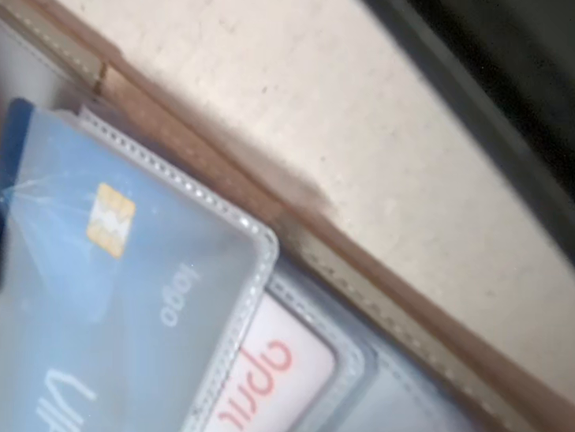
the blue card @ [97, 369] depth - 9.9 centimeters
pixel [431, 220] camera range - 8.0 centimeters
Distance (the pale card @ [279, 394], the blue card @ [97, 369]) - 3.7 centimeters
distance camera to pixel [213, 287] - 8.8 centimeters
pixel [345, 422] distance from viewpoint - 8.5 centimeters
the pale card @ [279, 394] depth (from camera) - 8.7 centimeters
